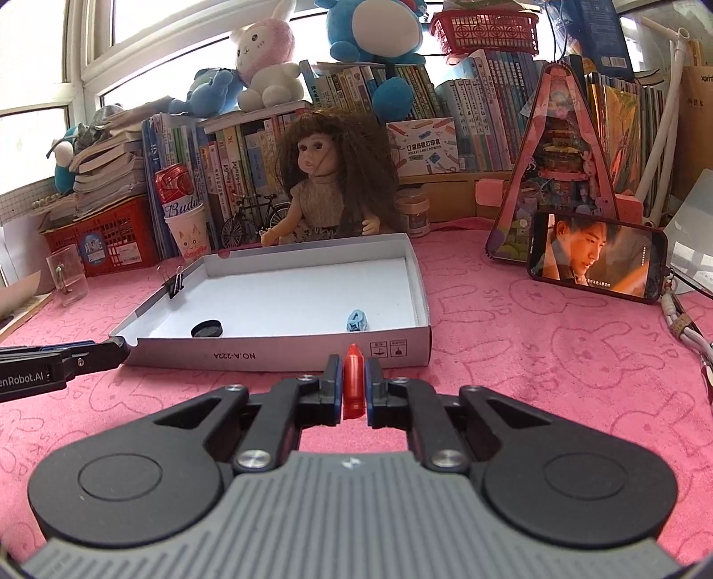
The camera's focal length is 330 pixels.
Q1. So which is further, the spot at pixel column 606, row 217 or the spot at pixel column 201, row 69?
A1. the spot at pixel column 201, row 69

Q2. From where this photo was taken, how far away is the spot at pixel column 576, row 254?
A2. approx. 304 millimetres

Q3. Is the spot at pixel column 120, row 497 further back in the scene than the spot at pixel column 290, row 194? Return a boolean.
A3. false

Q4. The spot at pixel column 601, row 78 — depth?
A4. approx. 386 millimetres

